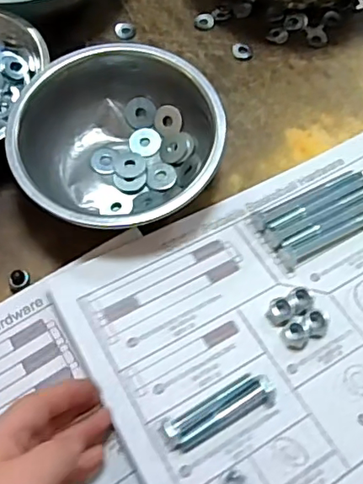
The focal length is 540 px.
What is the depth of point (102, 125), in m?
0.43
